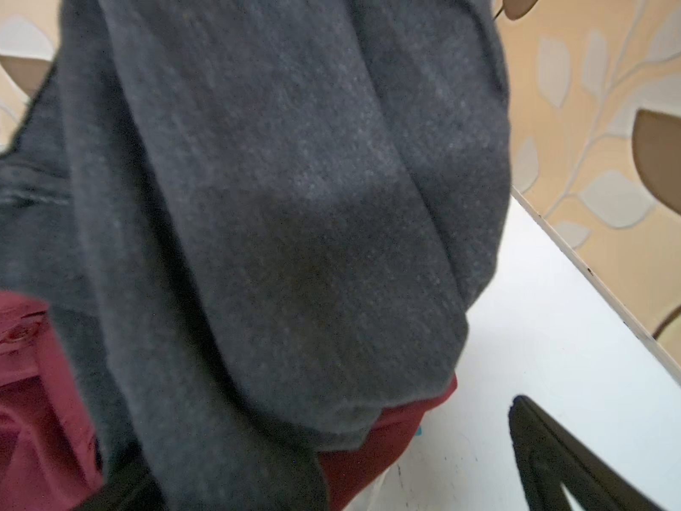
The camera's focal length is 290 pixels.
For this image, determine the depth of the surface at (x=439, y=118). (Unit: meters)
~0.064 m.
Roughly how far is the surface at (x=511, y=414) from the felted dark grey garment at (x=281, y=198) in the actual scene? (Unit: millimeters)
~90 mm.
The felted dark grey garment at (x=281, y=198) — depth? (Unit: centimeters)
~6.3 cm.
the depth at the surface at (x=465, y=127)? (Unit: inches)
~2.5 in.
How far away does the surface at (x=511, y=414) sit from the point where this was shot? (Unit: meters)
~0.085 m.
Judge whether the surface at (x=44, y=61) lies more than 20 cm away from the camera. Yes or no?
Yes.
